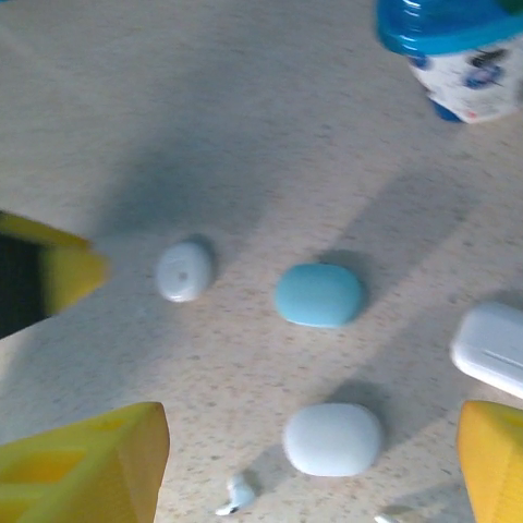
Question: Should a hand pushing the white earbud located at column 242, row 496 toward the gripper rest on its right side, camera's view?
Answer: no

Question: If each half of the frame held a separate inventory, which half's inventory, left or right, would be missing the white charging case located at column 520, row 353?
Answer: left

